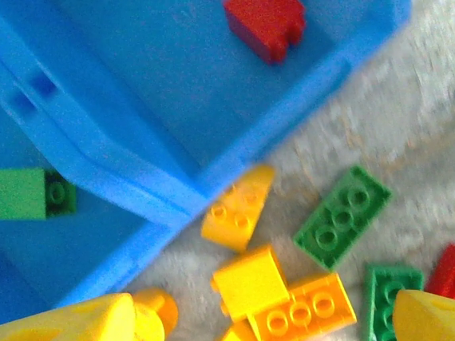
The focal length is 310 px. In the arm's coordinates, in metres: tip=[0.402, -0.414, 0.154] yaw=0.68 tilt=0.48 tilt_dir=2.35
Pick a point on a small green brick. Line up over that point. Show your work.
Small green brick: pixel (385, 279)
Where the gripper would land: (271, 254)
Offset right in the picture ~ 0.072 m
Offset up in the picture ~ -0.019 m
Picture right, in the arm's axes = (cos(yaw), sin(yaw)) = (cos(0.68), sin(0.68)) = (0.778, 0.629)
Picture up, in the arm's axes = (-sin(yaw), cos(yaw)) = (-0.629, 0.778)
Move = offset right * picture right + offset up * picture up = 0.072 * (0.778, 0.629) + (-0.019) * (-0.629, 0.778) = (0.068, 0.031) m
Goal = tip + move = (0.402, -0.414) + (0.068, 0.031) = (0.470, -0.383) m
Length of the move = sqrt(0.068**2 + 0.031**2) = 0.075 m
Already lined up (within 0.02 m)? 0.075 >= 0.02, so no
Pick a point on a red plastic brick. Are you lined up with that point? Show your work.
Red plastic brick: pixel (269, 25)
Where the gripper would land: (271, 254)
Offset right in the picture ~ 0.001 m
Offset up in the picture ~ 0.136 m
Picture right, in the arm's axes = (cos(yaw), sin(yaw)) = (cos(0.68), sin(0.68)) = (0.778, 0.629)
Picture up, in the arm's axes = (-sin(yaw), cos(yaw)) = (-0.629, 0.778)
Move = offset right * picture right + offset up * picture up = 0.001 * (0.778, 0.629) + 0.136 * (-0.629, 0.778) = (-0.085, 0.106) m
Goal = tip + move = (0.402, -0.414) + (-0.085, 0.106) = (0.317, -0.308) m
Length of the move = sqrt((-0.085)**2 + 0.106**2) = 0.136 m
Lined up (within 0.02 m)? 0.136 >= 0.02, so no
